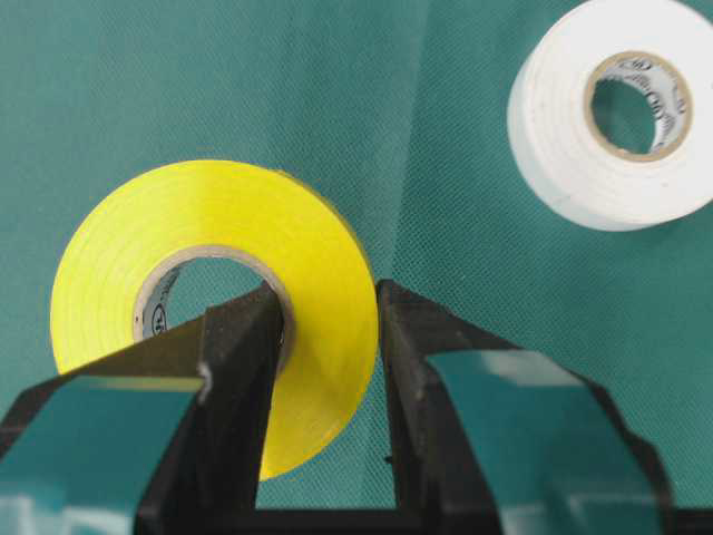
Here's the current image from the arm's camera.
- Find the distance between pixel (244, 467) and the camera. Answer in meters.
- 0.118 m from the camera.
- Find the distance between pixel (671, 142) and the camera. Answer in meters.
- 0.234 m from the camera.
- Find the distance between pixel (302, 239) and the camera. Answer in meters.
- 0.139 m from the camera.
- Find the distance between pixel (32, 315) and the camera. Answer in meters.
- 0.233 m from the camera.
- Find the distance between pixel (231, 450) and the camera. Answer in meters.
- 0.112 m from the camera.
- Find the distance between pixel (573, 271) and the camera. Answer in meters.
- 0.246 m from the camera.
